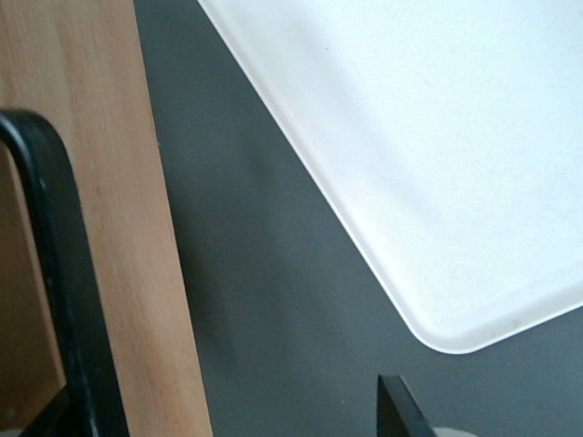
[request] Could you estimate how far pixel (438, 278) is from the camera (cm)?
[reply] 35.9 cm
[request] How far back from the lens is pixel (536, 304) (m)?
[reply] 0.342 m
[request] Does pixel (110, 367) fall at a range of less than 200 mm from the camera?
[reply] yes
